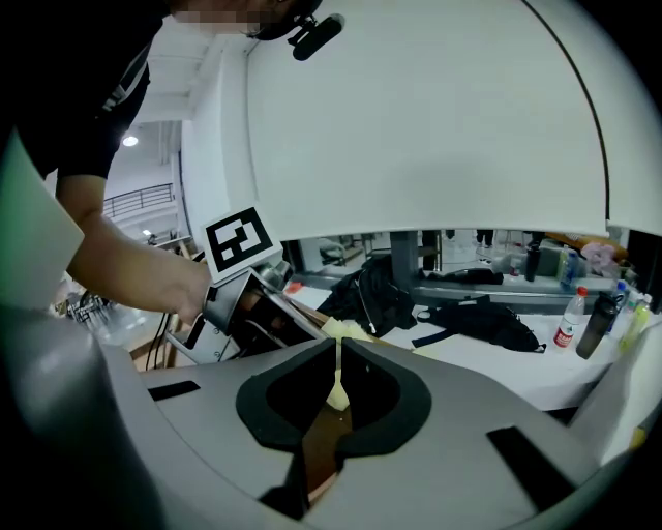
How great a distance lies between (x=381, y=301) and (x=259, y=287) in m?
0.587

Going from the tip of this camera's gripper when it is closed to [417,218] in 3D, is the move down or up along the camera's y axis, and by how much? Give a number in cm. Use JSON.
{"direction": "up", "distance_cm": 20.5}

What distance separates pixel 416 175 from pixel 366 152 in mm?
200

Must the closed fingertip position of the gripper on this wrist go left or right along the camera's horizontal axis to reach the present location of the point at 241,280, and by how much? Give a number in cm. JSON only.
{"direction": "left", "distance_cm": 6.7}

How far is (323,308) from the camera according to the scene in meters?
0.744

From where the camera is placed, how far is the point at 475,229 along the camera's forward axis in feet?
1.270

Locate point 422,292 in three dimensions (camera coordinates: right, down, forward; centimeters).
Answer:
(39.7, 13.1, 67.5)

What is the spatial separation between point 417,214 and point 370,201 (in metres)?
0.176

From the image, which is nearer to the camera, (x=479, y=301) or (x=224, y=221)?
(x=224, y=221)

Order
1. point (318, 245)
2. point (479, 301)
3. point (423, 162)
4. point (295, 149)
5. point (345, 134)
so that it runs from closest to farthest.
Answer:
point (423, 162) < point (479, 301) < point (345, 134) < point (295, 149) < point (318, 245)

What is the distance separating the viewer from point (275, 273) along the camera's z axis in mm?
151

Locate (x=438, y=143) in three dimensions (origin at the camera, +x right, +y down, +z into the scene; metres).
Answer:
(0.311, -0.375, 0.364)

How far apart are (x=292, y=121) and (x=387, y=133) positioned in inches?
20.50

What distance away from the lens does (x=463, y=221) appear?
0.401 metres

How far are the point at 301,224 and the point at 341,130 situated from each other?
0.478m

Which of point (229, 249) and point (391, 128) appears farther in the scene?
point (391, 128)

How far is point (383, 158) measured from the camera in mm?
477

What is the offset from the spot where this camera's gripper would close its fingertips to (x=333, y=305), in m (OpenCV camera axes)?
(-0.011, 0.136, 0.593)

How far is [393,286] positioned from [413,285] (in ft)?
0.341

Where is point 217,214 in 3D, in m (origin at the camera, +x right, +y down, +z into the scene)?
(-0.961, -0.398, 1.051)

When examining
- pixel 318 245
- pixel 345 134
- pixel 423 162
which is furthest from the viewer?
pixel 318 245

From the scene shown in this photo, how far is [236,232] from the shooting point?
0.123 m

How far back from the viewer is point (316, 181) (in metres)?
0.664

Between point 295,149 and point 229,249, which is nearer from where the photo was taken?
point 229,249

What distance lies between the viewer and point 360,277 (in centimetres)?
72.0

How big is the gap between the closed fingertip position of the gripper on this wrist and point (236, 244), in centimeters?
10.6

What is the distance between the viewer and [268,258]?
0.417ft
